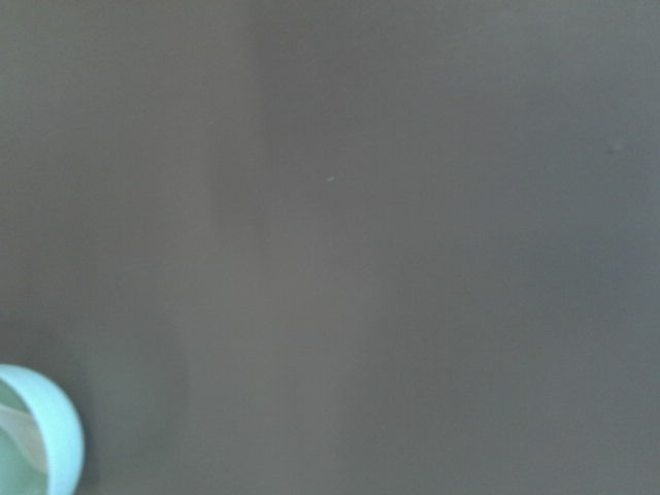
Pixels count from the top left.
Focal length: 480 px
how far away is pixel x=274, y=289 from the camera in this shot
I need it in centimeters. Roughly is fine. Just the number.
32
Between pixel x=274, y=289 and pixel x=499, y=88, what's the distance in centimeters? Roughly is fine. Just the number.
19
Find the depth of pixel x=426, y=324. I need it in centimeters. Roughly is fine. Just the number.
29
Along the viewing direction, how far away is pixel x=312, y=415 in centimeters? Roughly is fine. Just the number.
31
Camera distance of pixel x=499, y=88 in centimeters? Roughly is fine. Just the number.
28
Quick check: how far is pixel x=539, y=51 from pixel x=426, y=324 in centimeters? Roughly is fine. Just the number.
17
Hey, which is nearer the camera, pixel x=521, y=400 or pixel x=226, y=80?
pixel x=521, y=400
